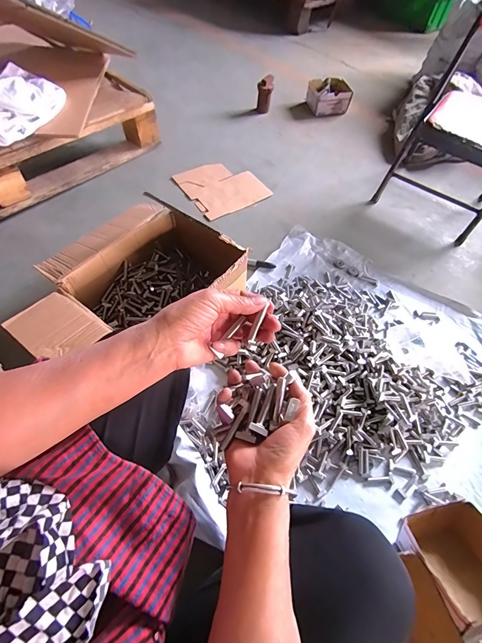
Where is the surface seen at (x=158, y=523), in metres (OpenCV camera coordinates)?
(-0.074, 0.181, 0.286)

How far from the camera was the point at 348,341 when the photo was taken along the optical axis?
2.418ft

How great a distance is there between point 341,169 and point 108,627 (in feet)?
4.45

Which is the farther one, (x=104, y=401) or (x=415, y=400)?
(x=415, y=400)

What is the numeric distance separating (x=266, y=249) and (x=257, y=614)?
859 millimetres

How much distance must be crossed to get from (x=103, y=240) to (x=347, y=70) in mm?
1773

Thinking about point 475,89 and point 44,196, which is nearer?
point 44,196

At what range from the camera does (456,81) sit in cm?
124.6

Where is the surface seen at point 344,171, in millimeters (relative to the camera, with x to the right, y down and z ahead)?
(394, -571, 1213)

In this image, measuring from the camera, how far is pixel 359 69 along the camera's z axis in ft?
5.64

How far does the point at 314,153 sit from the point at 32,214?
1023 millimetres

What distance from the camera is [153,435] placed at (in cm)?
32.9

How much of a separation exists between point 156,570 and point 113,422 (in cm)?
13.1

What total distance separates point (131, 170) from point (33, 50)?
56.9 centimetres

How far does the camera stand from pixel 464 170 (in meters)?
1.25

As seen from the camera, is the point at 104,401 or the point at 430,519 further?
the point at 430,519

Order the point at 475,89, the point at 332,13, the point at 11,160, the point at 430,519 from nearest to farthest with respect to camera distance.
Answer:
the point at 430,519
the point at 11,160
the point at 475,89
the point at 332,13

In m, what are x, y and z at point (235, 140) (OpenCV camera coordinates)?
(-0.024, -0.756, 1.331)

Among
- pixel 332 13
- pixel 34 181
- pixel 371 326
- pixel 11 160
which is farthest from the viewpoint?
pixel 332 13

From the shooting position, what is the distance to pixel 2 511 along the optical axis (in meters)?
0.25

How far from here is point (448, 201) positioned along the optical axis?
1130 mm

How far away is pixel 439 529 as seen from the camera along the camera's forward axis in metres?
0.59

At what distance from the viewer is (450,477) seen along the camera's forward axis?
65.3cm
